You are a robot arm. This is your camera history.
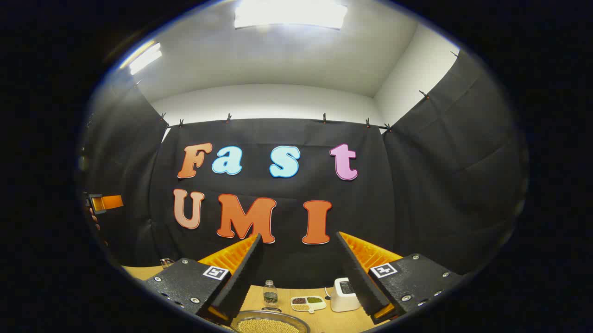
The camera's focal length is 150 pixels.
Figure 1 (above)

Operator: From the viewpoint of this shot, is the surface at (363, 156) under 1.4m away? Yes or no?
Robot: yes
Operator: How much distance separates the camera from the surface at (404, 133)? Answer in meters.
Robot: 0.718
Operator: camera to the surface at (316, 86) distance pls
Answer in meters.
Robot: 1.946
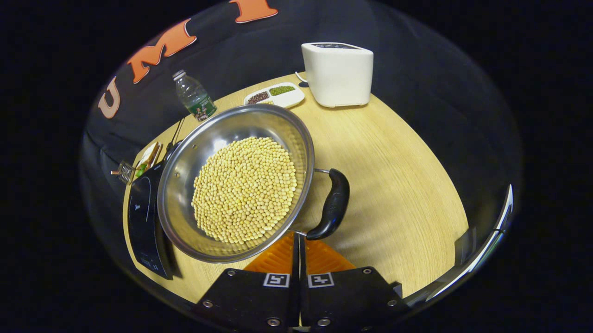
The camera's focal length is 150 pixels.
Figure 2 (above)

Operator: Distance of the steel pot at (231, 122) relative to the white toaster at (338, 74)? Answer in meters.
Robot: 0.216
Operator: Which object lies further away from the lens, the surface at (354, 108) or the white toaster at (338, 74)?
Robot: surface at (354, 108)
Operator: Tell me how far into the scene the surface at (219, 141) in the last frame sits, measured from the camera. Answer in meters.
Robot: 0.247
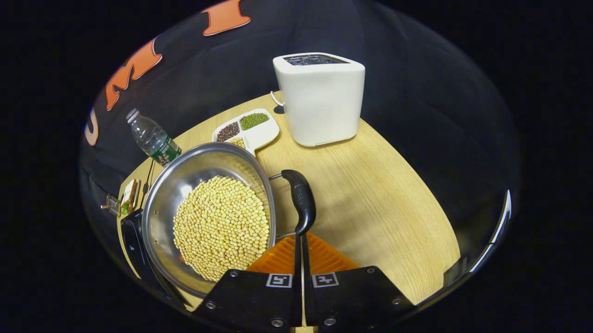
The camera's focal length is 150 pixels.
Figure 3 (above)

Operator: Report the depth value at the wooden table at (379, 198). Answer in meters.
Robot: 0.183
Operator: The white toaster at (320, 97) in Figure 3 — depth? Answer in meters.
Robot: 0.168
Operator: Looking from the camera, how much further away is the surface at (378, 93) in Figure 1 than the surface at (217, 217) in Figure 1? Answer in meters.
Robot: 1.068
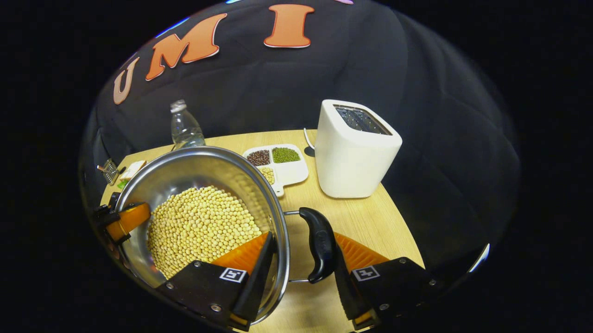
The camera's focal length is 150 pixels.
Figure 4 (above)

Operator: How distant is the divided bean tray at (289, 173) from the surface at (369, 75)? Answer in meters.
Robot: 0.567
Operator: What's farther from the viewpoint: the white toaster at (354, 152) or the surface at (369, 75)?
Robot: surface at (369, 75)
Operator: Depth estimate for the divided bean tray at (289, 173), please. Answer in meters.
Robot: 0.341
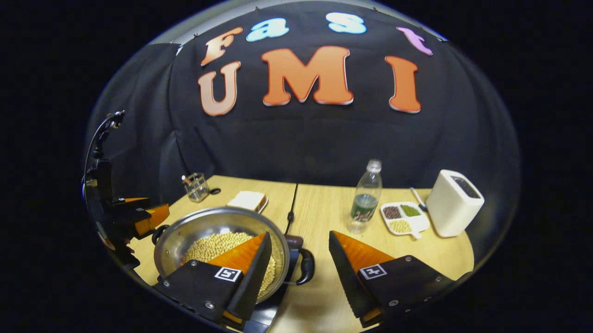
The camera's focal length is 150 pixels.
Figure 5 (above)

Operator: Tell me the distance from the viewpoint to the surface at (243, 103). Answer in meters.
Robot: 0.541
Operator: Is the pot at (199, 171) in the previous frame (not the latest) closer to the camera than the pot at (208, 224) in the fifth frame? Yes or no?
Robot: yes
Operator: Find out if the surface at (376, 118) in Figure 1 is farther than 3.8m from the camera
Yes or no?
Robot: no
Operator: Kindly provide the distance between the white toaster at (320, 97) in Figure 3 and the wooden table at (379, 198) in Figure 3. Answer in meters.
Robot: 0.175
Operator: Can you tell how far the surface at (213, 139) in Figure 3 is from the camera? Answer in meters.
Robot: 0.322
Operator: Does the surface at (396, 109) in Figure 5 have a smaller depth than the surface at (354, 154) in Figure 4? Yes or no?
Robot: no
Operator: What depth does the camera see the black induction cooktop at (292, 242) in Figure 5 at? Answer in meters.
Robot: 0.316
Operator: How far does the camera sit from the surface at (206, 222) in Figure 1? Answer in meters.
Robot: 0.686
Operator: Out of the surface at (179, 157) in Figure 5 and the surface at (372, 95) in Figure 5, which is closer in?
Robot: surface at (372, 95) in Figure 5
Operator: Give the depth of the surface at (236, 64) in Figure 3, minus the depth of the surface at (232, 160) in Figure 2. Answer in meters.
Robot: 0.142
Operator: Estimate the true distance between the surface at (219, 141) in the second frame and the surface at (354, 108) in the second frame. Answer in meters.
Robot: 0.290
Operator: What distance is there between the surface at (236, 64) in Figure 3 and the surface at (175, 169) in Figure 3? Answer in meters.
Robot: 0.458
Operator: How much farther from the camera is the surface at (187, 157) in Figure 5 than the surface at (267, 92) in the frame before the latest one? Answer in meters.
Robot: 0.188
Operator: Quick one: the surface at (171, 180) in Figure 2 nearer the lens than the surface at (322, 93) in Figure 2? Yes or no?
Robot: yes
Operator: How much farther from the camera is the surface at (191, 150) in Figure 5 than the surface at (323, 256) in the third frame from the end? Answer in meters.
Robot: 0.563
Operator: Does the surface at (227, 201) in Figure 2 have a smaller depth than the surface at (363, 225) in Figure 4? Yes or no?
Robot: yes
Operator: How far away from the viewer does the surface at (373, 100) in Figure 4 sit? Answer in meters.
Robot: 0.540
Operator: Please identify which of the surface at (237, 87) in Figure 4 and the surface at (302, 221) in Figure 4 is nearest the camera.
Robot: surface at (302, 221) in Figure 4
